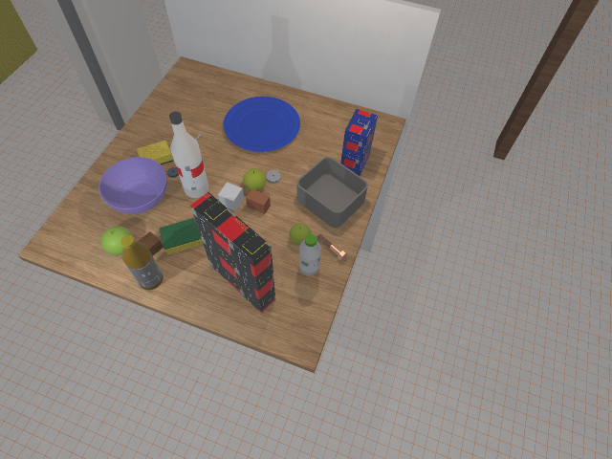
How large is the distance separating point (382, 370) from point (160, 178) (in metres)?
1.302

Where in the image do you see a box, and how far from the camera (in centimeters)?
[359, 141], 132.0 centimeters

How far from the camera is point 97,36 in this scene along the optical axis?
2.246m

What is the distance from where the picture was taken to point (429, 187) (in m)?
2.612

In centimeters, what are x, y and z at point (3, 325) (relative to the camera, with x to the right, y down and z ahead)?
(-141.2, 44.8, 212.7)

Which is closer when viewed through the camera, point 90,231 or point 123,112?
point 90,231

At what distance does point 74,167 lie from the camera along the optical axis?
2631 mm

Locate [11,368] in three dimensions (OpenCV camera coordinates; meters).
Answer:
(-1.306, 0.618, 2.024)

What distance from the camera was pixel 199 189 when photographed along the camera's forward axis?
135.9cm

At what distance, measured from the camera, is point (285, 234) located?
1324 mm

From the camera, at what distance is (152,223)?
4.379 ft

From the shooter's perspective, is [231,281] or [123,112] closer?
[231,281]

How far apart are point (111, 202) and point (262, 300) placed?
0.558m

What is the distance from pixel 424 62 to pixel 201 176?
754 millimetres

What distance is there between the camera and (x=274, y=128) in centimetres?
154.1

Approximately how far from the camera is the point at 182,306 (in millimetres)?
1200

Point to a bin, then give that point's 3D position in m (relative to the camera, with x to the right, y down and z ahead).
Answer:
[331, 191], at (0.078, -0.117, 1.406)

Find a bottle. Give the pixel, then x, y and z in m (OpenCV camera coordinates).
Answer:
(187, 159), at (-0.321, -0.191, 1.238)

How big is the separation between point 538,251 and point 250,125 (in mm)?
1723

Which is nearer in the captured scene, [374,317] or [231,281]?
[231,281]
